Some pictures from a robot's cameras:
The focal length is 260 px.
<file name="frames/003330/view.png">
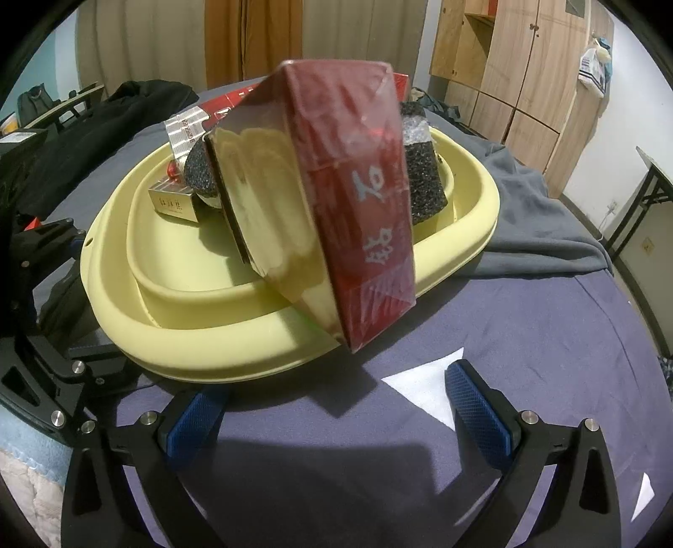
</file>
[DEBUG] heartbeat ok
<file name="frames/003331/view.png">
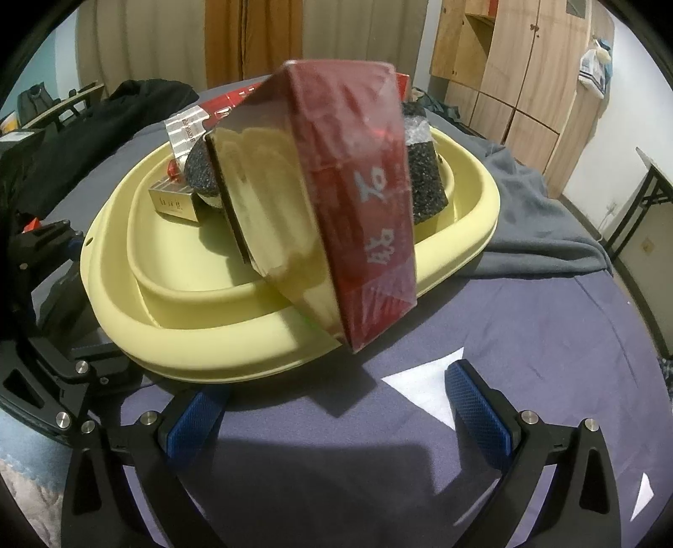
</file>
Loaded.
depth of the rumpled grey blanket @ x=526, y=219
18.0 cm

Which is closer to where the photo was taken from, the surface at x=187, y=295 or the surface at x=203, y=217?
the surface at x=187, y=295

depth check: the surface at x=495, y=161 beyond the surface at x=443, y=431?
yes

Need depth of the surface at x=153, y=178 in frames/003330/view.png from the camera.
17.1 cm

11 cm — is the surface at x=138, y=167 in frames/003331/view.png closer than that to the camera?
no

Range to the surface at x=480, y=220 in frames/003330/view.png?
11.1 cm

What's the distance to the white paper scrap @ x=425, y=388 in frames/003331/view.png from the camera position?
10.3 cm

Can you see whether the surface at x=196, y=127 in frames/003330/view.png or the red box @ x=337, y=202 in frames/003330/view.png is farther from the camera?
the surface at x=196, y=127 in frames/003330/view.png

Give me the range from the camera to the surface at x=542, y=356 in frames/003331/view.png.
10.4 cm

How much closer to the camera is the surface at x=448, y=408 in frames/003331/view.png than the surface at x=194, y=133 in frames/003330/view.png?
3.9 cm

